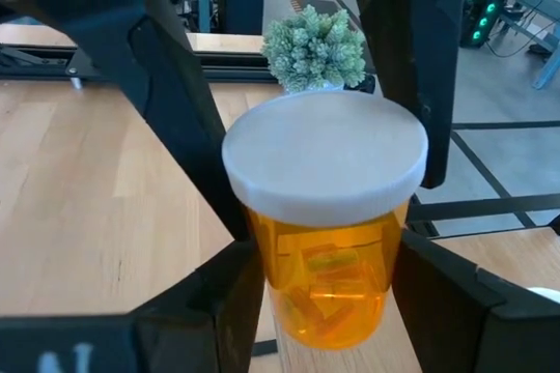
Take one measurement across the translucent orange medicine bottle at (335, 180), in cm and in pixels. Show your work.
True span ≈ 7.2 cm
Endpoints: (306, 93), (381, 316)
Apparent span = √((381 − 306)² + (316 − 93)²) = 235 px
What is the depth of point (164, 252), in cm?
33.3
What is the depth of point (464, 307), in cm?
6.7
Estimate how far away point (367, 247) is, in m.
0.083
